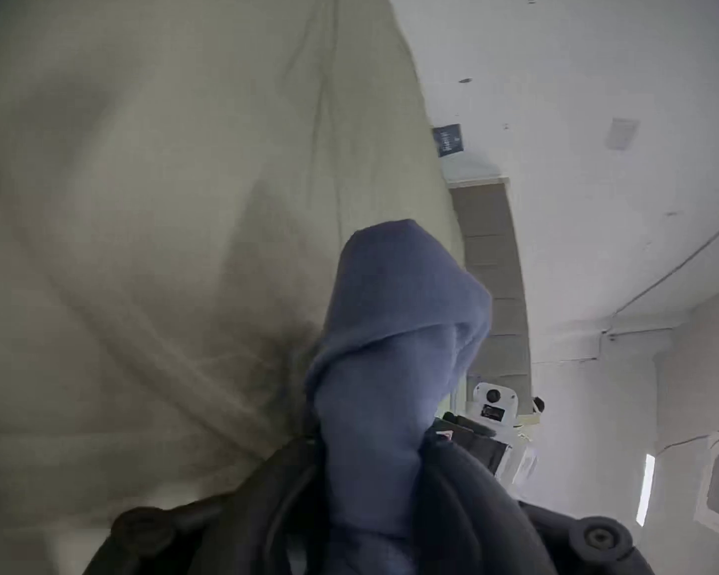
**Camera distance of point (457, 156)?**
About 1.262 m.

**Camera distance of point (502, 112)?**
About 0.964 m.

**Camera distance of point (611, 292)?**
About 2.711 m.

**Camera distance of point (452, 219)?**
About 1.080 m.

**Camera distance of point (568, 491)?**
About 3.243 m.

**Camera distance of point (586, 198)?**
About 1.335 m.

